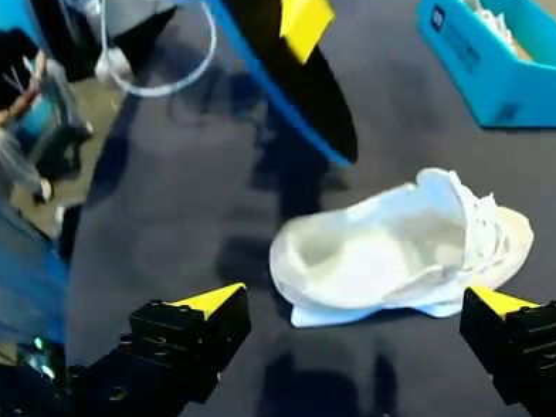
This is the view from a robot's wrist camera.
[INFO] lens-to-shoe at pixel column 402, row 244 distance: 26.8 cm
[INFO] camera depth of the point at column 282, row 121: 43.2 cm
[INFO] measured distance the shoe at pixel column 402, row 244 to the point at column 172, row 166: 32.4 cm
[INFO] distance camera to the point at column 356, row 288: 23.3 cm
